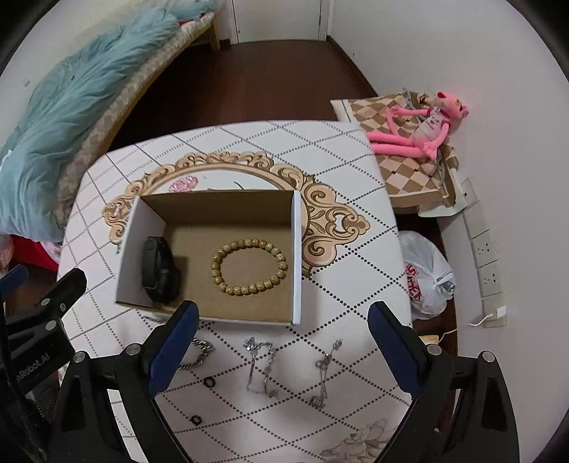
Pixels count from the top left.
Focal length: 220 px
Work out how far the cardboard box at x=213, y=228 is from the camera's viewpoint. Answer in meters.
approximately 0.264 m
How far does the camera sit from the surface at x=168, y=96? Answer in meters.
approximately 1.105 m
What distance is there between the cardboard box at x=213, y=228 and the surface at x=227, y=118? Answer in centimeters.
approximately 96.5 cm
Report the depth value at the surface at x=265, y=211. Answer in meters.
approximately 0.236 m
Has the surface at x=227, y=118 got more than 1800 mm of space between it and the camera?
no
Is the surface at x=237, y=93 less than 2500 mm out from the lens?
yes
